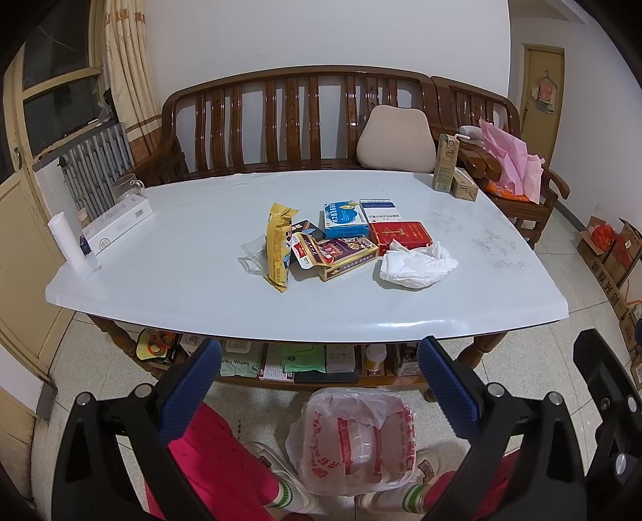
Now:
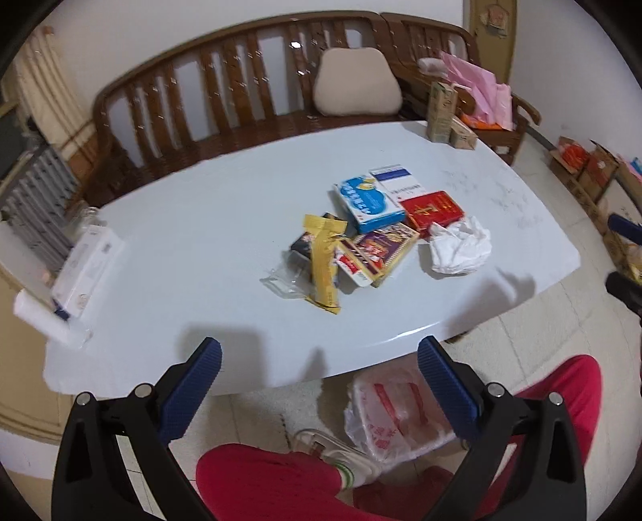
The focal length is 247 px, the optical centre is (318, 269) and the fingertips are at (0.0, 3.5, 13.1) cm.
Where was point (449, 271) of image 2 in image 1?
[392, 279]
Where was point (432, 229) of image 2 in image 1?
[391, 245]
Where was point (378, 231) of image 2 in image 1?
[342, 240]
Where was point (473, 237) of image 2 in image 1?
[430, 257]
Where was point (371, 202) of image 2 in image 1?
[342, 216]
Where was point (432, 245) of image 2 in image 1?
[385, 256]
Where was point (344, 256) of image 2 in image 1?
[299, 244]
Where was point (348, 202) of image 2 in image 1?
[326, 215]
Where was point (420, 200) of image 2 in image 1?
[392, 225]
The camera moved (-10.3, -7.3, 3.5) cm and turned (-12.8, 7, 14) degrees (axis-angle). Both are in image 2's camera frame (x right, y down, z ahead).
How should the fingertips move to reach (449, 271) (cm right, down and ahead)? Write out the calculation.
Match in image 1: (392, 279)
Lens distortion: too large to triangulate
Depth ≈ 26.1 cm
Right of the camera ≈ 15.3 cm
Down from the camera ≈ 0.3 cm
From the fingertips = (right, down, depth) − fingertips = (15.3, 0.3, 26.1) − (0.0, 3.5, 13.1) = (15.3, -3.2, 13.0) cm
Would closing now pinch that exact spot? no
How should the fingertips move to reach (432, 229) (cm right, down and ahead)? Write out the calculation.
Match in image 1: (391, 245)
Lens distortion: too large to triangulate
Depth ≈ 28.5 cm
Right of the camera ≈ 14.4 cm
Down from the camera ≈ -5.1 cm
From the fingertips = (right, down, depth) − fingertips = (14.4, -5.1, 28.5) − (0.0, 3.5, 13.1) = (14.4, -8.6, 15.4) cm
Would closing now pinch that exact spot? no
